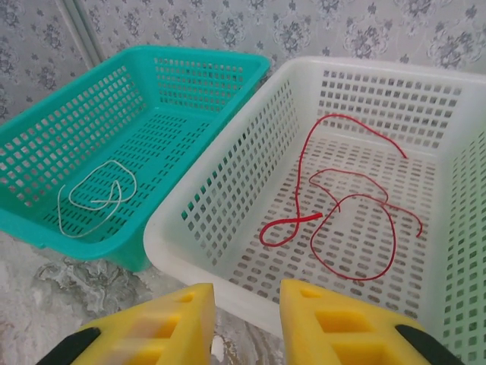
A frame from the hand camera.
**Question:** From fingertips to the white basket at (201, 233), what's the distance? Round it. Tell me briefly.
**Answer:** The fingertips are 18 centimeters from the white basket at (201, 233).

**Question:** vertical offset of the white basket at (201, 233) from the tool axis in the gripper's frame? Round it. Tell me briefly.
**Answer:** Move 9 centimeters down.

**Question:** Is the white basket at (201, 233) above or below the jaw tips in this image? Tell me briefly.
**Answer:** The white basket at (201, 233) appears above the jaw tips in the image.

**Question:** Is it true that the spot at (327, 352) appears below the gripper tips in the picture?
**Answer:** Yes.

